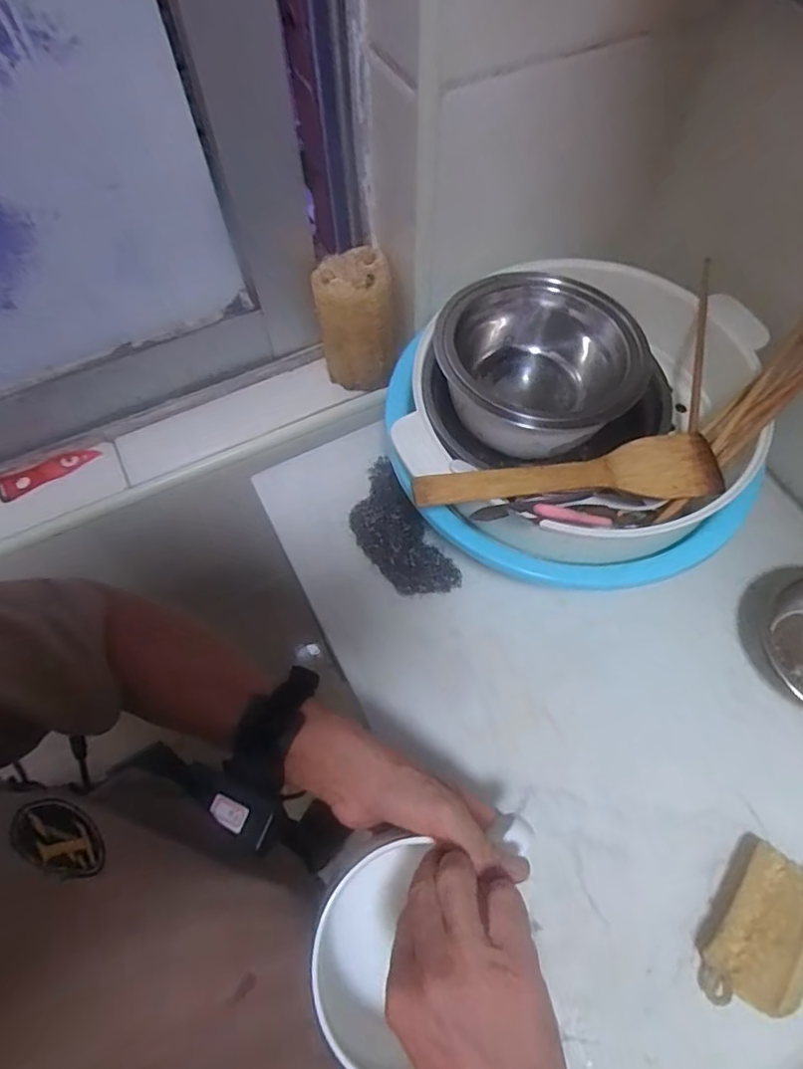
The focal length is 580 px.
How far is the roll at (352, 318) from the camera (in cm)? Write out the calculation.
Edges: (347, 250), (372, 391)
Real size ~ 14.8 cm
Size in pixels = sqrt((372 - 347)**2 + (391 - 250)**2) = 143 px
Distance = focal length * real size / size in pixels = 580 * 14.8 / 143 = 60.0 cm
